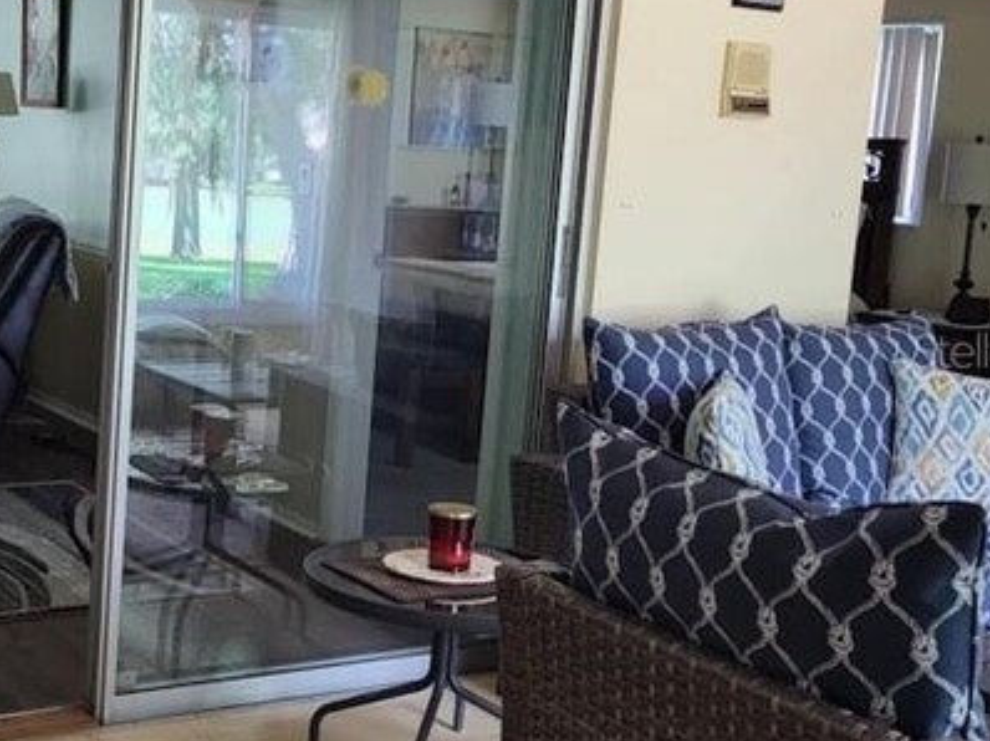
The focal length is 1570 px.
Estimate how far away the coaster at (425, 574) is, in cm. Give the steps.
Opposite edges: (381, 563), (497, 570)
True size ≈ 23.2 cm
Apparent size = sqrt((497 - 381)^2 + (570 - 563)^2) = 116 px
Distance from the camera = focal length * true size / apparent size = 1570 * 23.2 / 116 = 314.0 cm
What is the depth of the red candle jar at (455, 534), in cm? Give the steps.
Opposite edges: (452, 503), (452, 574)
True size ≈ 14.2 cm
Apparent size = 574 - 503 = 71 px
Distance from the camera = focal length * true size / apparent size = 1570 * 14.2 / 71 = 314.0 cm
